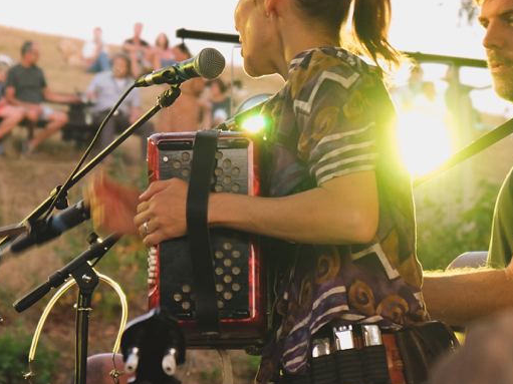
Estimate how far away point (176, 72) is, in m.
4.227
